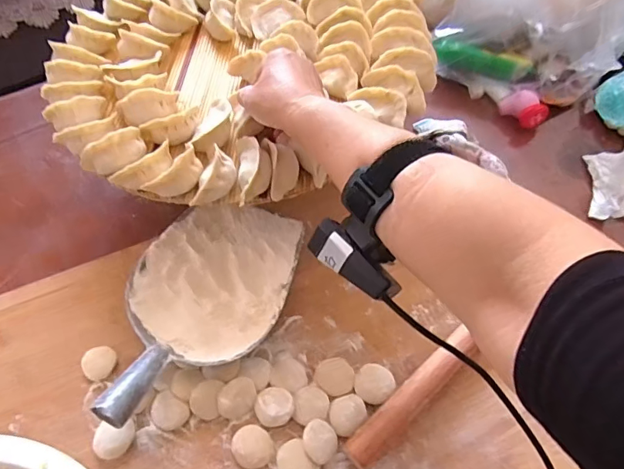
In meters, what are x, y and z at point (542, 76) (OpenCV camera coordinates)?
(0.306, -0.212, 0.657)

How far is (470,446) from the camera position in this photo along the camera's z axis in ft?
1.398

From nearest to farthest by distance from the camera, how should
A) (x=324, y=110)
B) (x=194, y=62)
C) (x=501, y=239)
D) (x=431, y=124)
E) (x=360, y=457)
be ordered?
(x=501, y=239), (x=324, y=110), (x=360, y=457), (x=194, y=62), (x=431, y=124)

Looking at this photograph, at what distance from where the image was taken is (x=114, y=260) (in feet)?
1.662

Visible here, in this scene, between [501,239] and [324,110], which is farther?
[324,110]

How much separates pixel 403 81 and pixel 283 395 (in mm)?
332

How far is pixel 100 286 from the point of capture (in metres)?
0.494

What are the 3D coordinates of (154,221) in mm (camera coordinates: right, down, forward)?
(-194, -16, 561)

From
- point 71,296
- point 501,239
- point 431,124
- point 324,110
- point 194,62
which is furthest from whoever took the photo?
point 431,124

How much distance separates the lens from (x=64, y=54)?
1.597 feet

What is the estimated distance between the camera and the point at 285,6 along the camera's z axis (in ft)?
1.843

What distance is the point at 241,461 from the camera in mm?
410

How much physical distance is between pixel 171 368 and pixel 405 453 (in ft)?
0.740

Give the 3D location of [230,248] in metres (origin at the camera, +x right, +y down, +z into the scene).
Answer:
(-0.089, 0.015, 0.502)

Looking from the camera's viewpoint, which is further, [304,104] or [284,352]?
[284,352]

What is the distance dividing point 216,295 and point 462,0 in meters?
0.495

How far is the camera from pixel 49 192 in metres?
0.587

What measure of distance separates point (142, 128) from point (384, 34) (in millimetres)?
288

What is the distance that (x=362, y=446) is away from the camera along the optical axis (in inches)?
15.78

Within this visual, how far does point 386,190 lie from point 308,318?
0.755ft

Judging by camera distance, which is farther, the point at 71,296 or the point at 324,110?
the point at 71,296

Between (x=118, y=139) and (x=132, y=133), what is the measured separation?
0.019 meters

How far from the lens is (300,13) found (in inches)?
22.02
